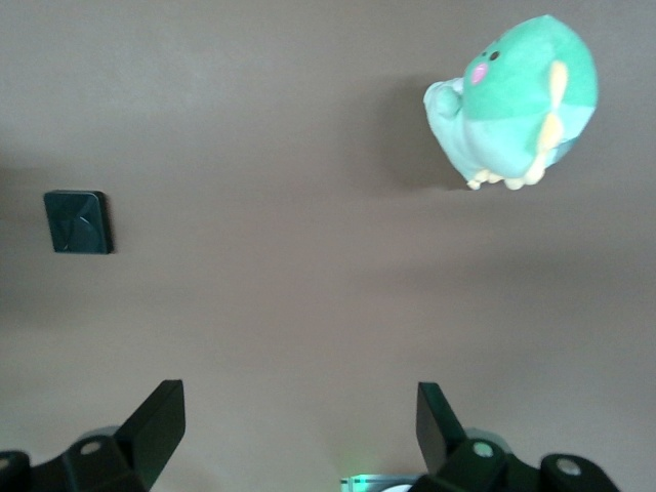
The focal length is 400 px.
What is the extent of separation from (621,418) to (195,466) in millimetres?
680

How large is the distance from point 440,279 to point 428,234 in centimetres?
6.7

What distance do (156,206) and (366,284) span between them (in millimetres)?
298

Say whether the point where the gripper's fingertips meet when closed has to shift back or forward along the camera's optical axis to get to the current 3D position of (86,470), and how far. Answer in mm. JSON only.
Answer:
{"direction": "back", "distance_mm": 62}

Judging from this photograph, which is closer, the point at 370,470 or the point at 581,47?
the point at 581,47

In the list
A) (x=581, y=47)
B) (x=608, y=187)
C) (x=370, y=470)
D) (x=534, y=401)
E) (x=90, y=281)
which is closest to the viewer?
(x=581, y=47)

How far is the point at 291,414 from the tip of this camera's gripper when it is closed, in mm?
496

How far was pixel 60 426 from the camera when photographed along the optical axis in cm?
63.1

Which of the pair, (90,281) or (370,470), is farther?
(370,470)

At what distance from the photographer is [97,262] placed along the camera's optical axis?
545 millimetres

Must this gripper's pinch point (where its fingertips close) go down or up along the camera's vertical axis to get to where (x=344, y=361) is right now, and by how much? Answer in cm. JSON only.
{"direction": "down", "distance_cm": 10.8}

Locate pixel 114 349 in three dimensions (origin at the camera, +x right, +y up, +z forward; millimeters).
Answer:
(-322, -151, 586)

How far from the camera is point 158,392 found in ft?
0.448

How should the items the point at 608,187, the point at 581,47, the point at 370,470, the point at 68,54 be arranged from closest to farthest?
the point at 581,47, the point at 68,54, the point at 608,187, the point at 370,470

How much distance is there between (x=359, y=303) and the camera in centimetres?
55.5

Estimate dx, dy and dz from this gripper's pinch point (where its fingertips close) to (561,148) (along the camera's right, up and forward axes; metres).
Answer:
(0.198, 0.140, 0.155)

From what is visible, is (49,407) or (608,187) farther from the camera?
(49,407)

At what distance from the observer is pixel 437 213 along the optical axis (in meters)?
0.514

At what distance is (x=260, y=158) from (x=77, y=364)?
425 millimetres

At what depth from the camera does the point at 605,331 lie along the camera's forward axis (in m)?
0.560

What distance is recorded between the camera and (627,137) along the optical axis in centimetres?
48.1

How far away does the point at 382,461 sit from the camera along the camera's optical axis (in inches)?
25.19

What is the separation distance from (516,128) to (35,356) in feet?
2.313

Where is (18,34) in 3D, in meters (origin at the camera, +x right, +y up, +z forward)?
(-0.363, 0.249, 0.460)

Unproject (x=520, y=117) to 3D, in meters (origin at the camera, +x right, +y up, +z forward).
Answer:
(0.150, 0.103, 0.312)

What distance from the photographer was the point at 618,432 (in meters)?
0.612

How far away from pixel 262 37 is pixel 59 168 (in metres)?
0.309
